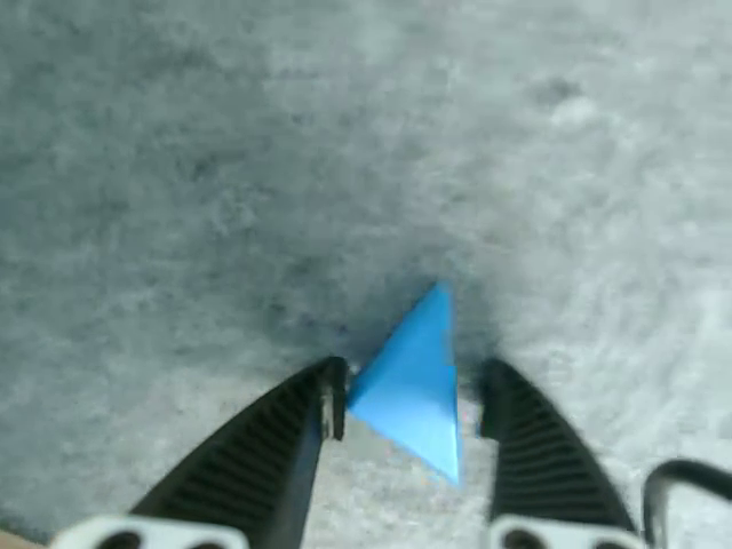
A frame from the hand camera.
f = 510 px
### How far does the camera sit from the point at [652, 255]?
Approx. 4.3 in

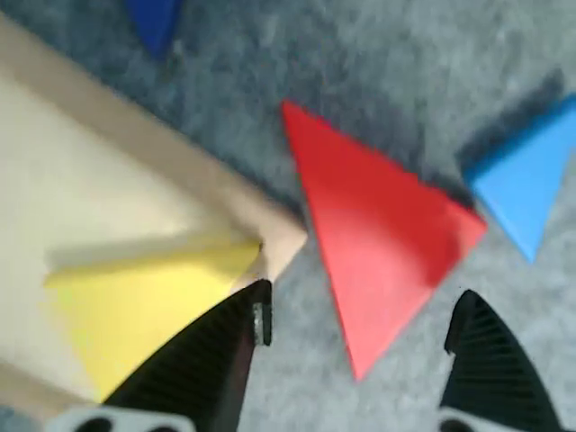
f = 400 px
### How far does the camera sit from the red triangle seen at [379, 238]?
Approx. 4.7 in

